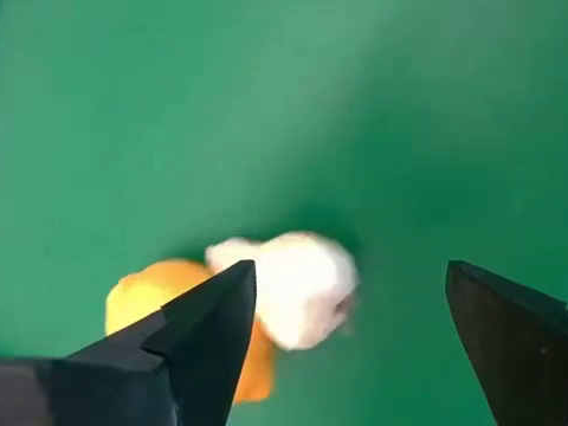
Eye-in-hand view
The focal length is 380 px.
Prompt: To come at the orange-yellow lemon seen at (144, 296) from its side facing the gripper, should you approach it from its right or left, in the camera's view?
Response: Right

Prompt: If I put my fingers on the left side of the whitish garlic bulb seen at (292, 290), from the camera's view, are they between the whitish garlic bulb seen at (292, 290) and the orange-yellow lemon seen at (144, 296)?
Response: Yes

